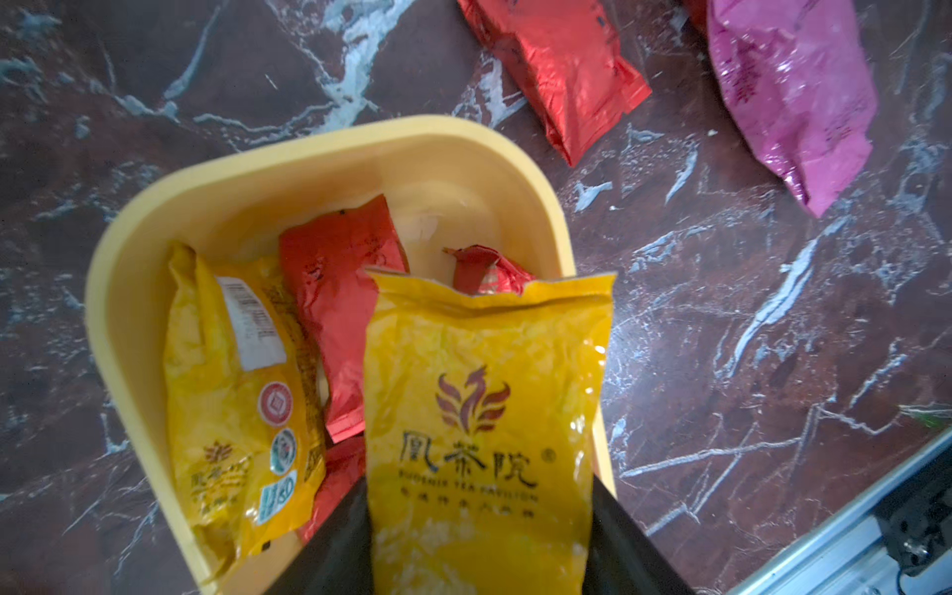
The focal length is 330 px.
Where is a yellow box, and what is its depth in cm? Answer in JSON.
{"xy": [467, 191], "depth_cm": 17.1}
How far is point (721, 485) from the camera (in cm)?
24.1
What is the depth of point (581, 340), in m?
0.068
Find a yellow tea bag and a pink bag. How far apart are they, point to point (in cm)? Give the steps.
Yellow tea bag: at (484, 370), depth ≈ 6.9 cm
Pink bag: at (798, 91), depth ≈ 16.6 cm
Gap across the image ≈ 19.4 cm
Depth gap = 16.6 − 6.9 = 9.7 cm
Total distance = √(gap across the image² + depth gap²) = √(19.4² + 9.7²) = 21.7 cm
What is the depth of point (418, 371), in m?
0.071
